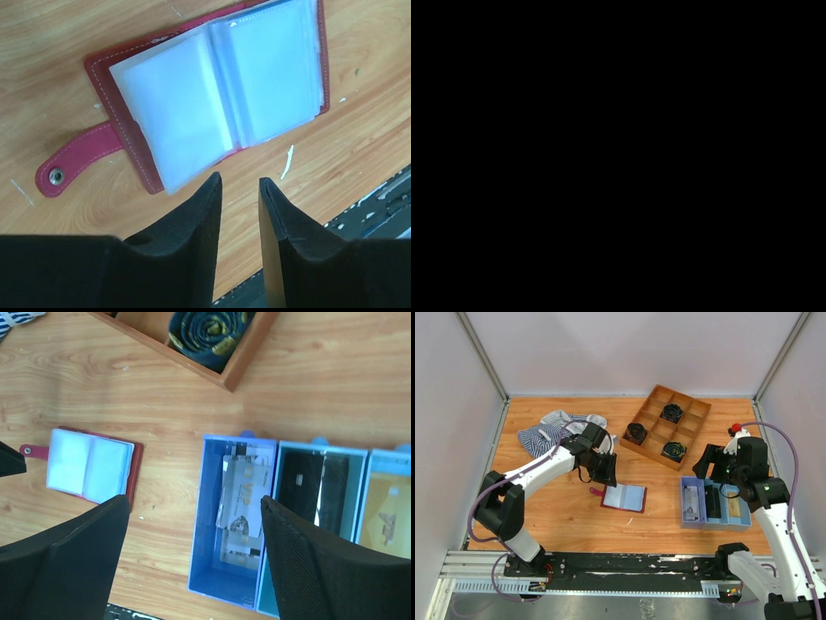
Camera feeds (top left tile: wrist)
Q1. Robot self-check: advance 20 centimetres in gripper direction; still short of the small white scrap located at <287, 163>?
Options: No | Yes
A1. No

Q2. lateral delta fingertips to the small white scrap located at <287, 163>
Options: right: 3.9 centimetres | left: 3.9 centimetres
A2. right: 3.9 centimetres

